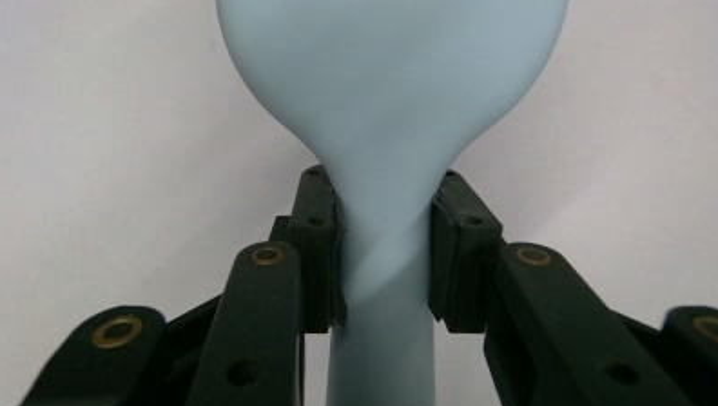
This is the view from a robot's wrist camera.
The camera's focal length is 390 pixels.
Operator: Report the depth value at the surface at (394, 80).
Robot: 2.8 inches
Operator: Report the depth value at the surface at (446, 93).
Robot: 2.9 inches
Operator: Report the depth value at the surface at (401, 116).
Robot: 3.0 inches
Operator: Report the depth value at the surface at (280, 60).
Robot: 2.7 inches
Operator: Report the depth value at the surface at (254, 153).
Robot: 7.1 inches
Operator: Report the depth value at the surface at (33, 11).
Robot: 7.5 inches
